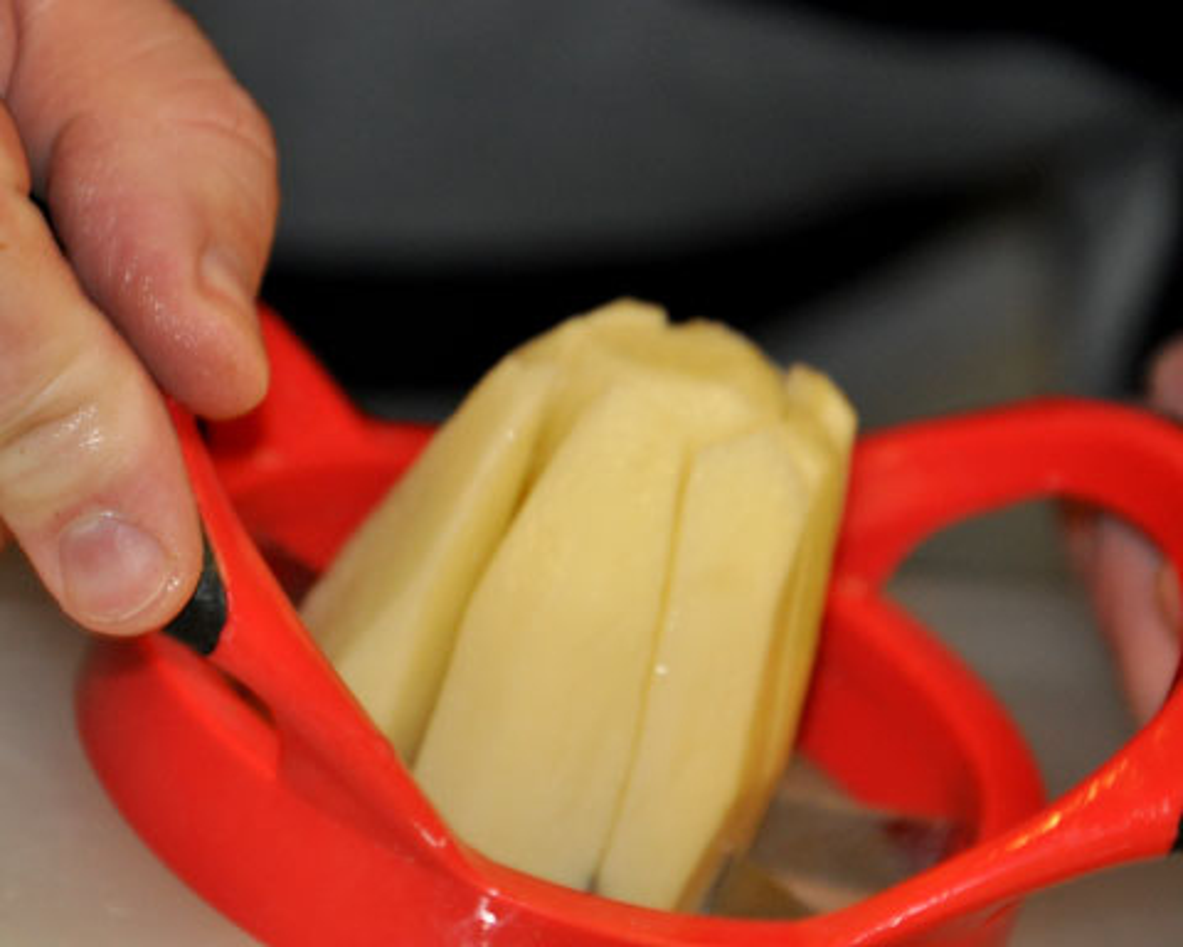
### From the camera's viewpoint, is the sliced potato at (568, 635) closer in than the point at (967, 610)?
Yes.

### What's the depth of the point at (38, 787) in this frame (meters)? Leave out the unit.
0.342

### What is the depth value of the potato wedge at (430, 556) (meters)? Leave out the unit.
0.331

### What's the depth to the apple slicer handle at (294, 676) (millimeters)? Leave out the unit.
298

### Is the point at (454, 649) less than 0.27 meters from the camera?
No.

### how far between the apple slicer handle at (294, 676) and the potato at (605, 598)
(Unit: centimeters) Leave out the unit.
5.1

